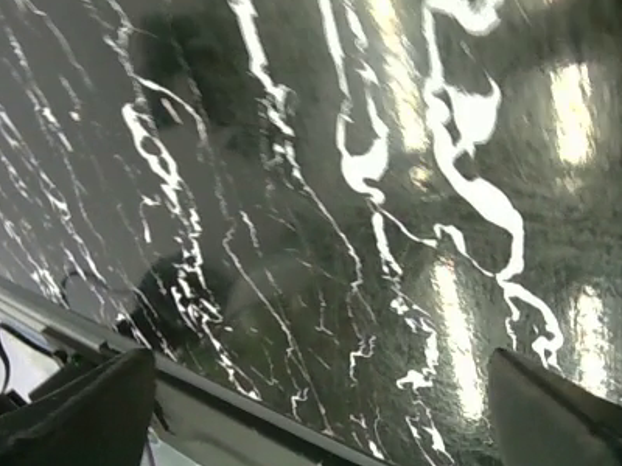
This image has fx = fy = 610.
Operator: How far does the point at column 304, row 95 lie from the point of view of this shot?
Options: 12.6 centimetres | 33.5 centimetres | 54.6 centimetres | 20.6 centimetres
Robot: 20.6 centimetres
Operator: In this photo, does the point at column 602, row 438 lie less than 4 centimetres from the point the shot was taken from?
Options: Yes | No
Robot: No
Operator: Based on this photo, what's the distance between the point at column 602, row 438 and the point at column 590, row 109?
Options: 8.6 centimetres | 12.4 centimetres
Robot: 8.6 centimetres
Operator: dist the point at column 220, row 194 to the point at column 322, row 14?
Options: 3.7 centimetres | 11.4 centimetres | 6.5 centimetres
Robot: 11.4 centimetres
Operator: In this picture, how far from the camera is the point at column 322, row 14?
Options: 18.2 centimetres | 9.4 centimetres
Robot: 18.2 centimetres
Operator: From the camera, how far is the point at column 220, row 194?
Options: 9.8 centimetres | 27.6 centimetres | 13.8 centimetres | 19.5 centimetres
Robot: 27.6 centimetres
